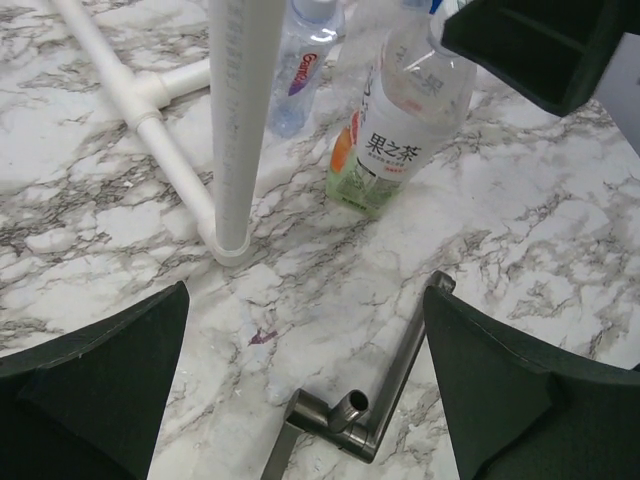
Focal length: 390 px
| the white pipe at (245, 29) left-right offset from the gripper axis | 18 millimetres to the left |
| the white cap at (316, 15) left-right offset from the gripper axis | 2 millimetres to the right |
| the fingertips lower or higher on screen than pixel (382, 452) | higher |
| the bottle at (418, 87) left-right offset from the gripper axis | 70 millimetres to the right |
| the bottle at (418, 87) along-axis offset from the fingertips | 166 millimetres |
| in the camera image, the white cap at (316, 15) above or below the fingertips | above |
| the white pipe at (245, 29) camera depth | 124 millimetres |
